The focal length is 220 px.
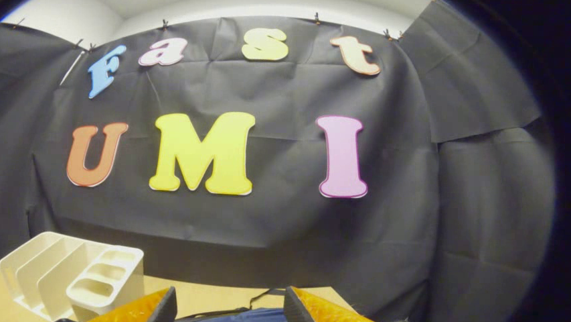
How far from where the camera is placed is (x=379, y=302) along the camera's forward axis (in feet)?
2.022

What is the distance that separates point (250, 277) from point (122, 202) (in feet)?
1.778

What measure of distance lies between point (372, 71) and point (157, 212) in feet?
3.370

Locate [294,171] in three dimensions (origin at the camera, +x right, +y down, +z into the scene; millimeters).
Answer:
(27, 34, 678)

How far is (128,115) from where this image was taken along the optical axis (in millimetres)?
696

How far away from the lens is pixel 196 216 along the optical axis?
24.62 inches

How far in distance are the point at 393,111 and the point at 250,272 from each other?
0.831 metres

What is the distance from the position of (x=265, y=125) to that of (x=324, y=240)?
455 millimetres

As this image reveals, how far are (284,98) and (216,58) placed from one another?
0.353m

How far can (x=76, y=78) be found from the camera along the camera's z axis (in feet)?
2.069

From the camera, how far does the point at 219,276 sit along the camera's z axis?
0.598 metres

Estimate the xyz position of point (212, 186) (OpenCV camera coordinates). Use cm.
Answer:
(-22.6, 8.7, 65.7)

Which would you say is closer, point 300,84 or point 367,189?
point 367,189

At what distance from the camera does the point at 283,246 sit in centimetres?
63.2

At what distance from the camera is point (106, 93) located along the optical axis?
2.242 feet

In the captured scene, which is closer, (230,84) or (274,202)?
(274,202)

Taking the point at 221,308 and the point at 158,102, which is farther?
the point at 158,102

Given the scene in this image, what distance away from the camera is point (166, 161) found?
66.8 centimetres

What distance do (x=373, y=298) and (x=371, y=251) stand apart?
0.221 metres

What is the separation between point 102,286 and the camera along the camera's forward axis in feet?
0.792

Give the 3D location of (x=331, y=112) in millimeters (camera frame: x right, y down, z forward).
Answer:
(162, -194, 741)
